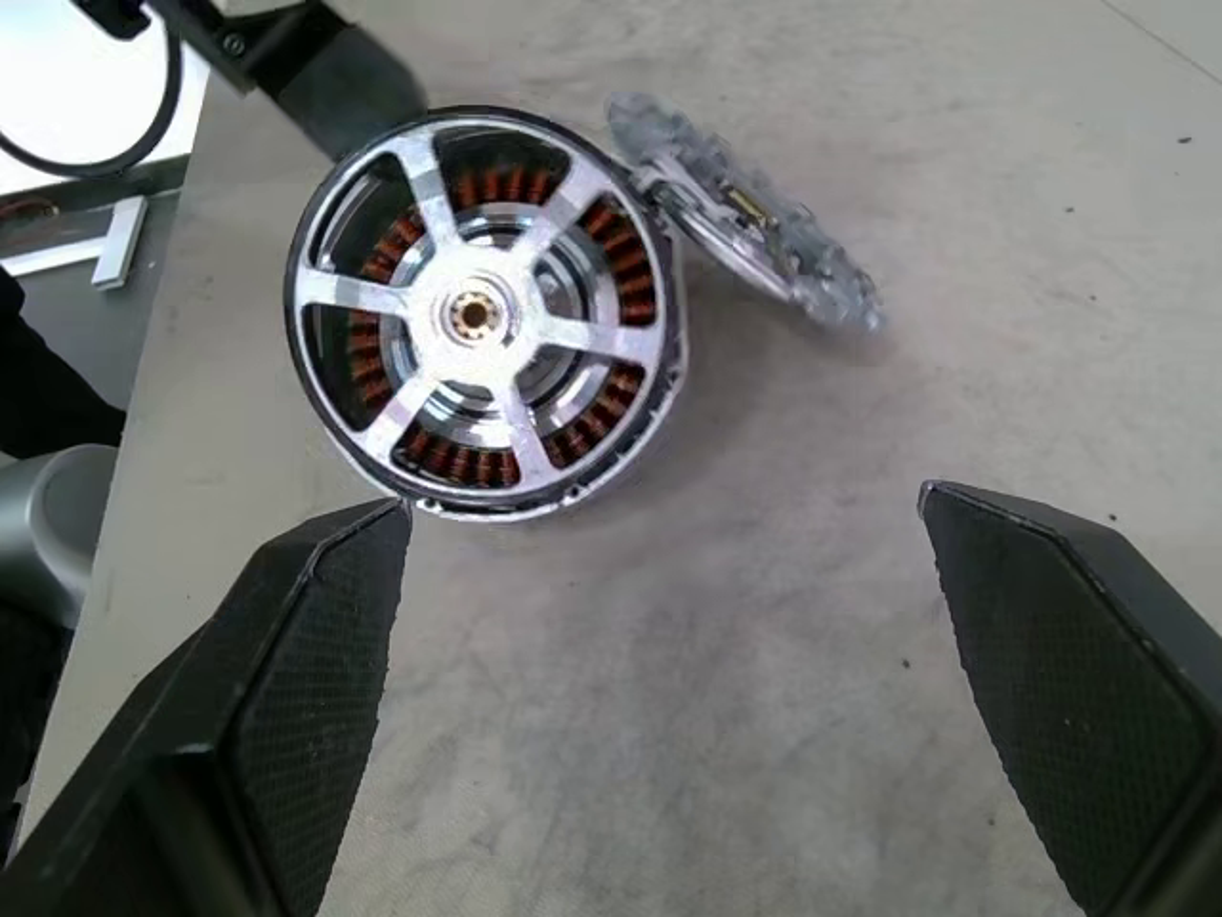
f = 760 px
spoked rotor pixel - (480,316)
